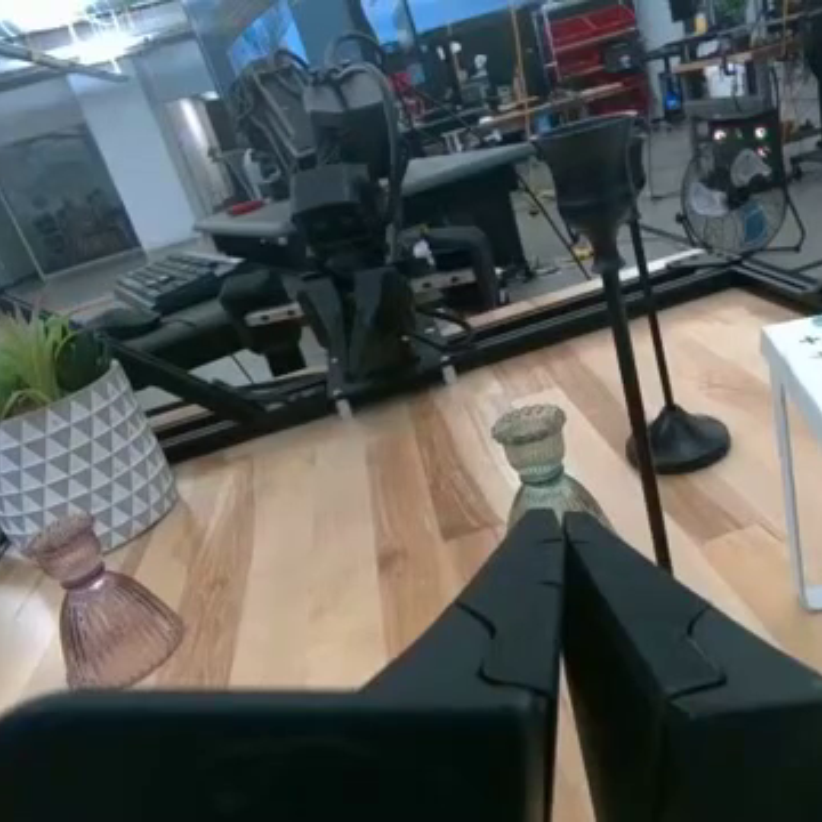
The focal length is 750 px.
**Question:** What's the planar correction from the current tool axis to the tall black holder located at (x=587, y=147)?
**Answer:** 17 mm to the right and 53 mm up

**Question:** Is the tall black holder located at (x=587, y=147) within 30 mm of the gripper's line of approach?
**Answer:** no

